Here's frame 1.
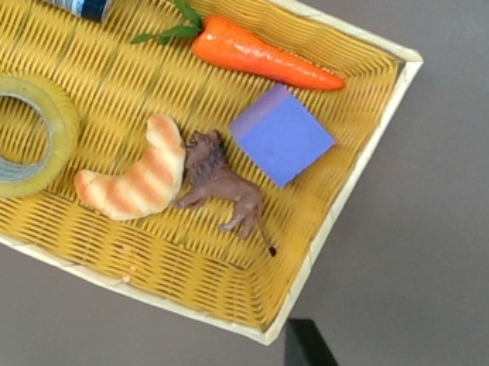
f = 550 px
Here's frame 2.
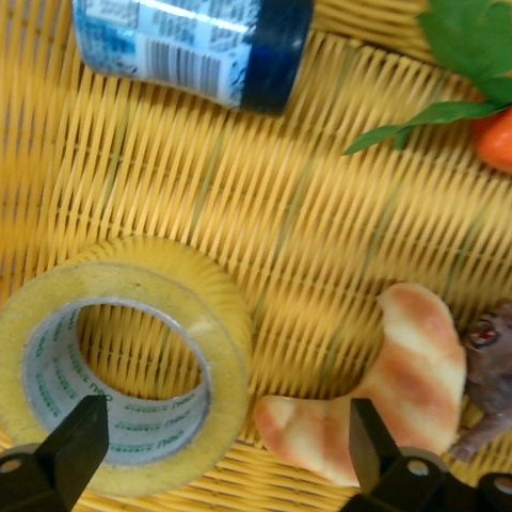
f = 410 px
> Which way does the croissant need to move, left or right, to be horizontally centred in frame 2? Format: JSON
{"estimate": "left"}
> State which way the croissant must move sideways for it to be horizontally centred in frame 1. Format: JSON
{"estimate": "right"}
